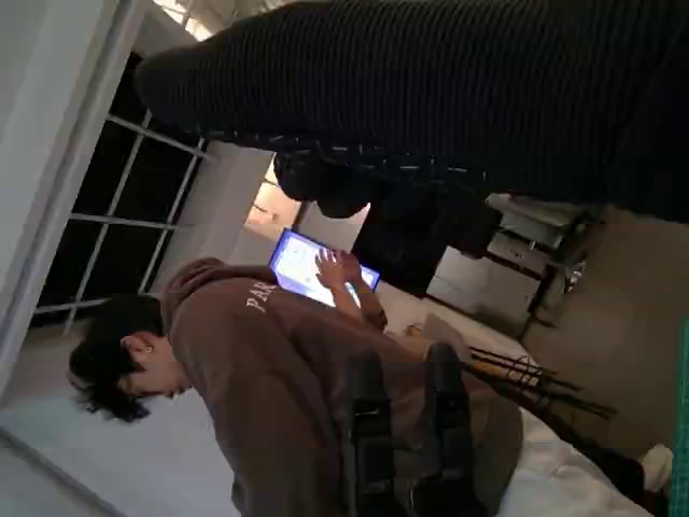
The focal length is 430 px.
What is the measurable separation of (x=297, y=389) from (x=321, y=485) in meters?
0.10

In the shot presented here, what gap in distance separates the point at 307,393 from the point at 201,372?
0.13m

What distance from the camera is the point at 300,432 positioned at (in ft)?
1.55

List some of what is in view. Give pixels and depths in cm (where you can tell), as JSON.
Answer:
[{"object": "laptop", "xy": [311, 270]}, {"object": "brown hoodie", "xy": [290, 376], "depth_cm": 51.4}]

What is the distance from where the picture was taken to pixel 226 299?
0.57 metres

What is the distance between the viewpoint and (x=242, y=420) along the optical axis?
476 millimetres

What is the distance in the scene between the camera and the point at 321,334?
573 mm

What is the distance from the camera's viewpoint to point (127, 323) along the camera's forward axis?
76.6cm

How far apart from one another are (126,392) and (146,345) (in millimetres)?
95

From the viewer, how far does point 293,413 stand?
19.02 inches

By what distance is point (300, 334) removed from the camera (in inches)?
22.27

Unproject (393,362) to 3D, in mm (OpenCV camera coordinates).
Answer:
(67, 140, 577)

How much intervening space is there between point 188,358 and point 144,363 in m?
0.25

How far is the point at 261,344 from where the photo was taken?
52.9 centimetres

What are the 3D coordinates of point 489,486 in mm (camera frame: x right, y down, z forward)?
(175, 274, 516)
